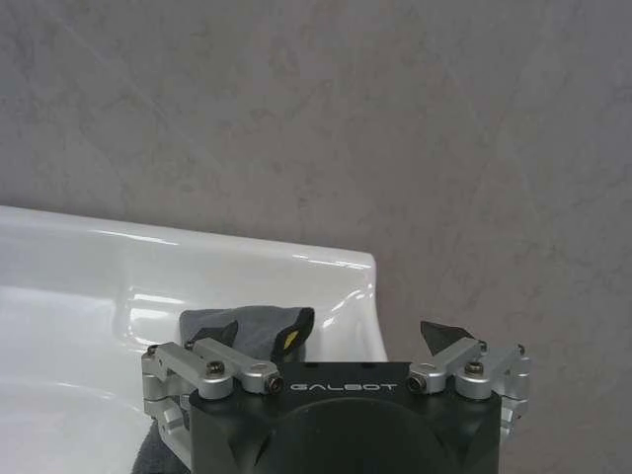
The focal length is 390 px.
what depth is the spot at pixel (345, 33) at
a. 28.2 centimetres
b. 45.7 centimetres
a. 28.2 centimetres
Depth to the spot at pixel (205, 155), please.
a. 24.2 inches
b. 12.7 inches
b. 12.7 inches
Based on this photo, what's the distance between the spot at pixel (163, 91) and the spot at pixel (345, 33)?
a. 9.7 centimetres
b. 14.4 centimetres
b. 14.4 centimetres
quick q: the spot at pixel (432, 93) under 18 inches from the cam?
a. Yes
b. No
a. Yes
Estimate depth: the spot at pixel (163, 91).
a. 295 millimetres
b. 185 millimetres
a. 295 millimetres
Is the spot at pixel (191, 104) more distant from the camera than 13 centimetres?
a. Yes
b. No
a. Yes
